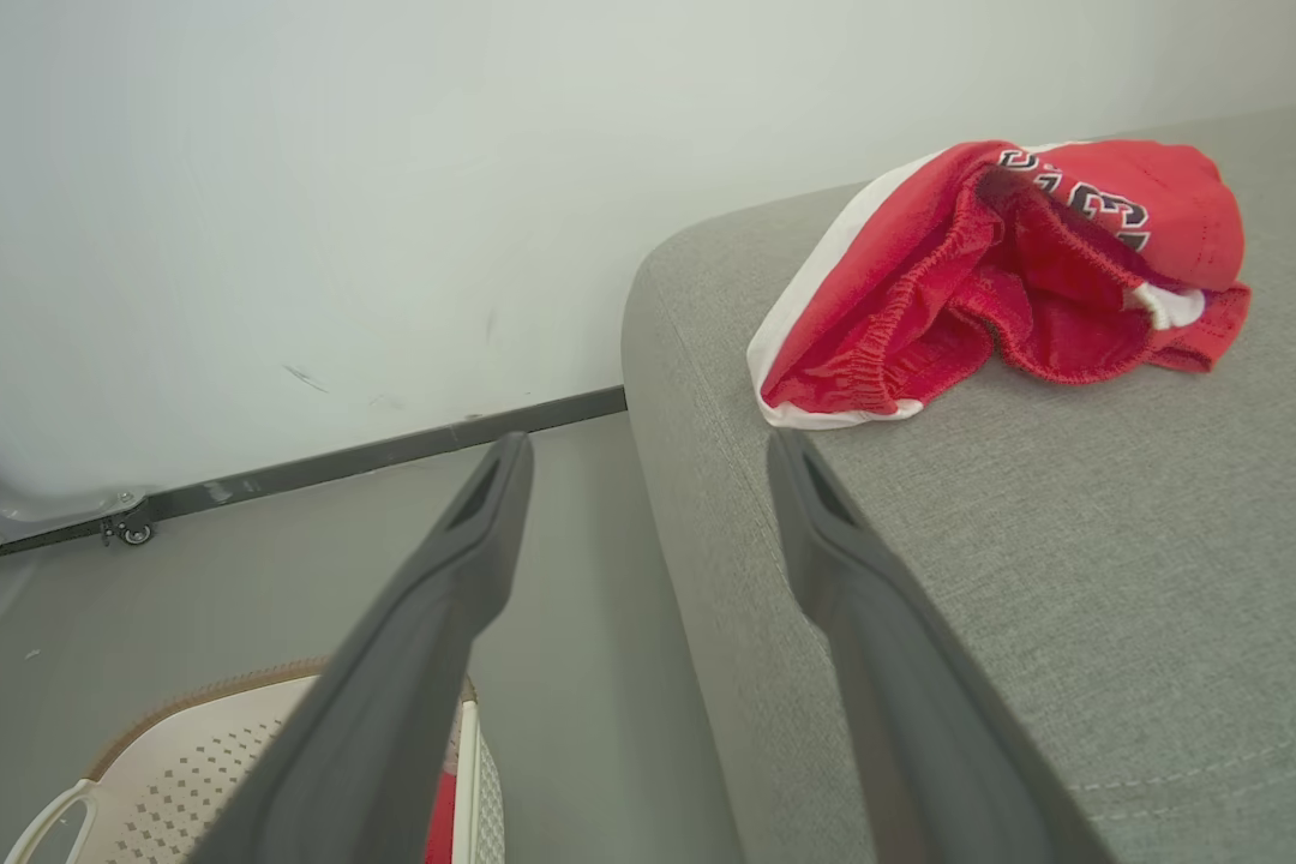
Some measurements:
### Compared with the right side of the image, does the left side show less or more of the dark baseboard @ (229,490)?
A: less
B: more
B

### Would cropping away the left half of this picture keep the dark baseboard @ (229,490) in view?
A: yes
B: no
B

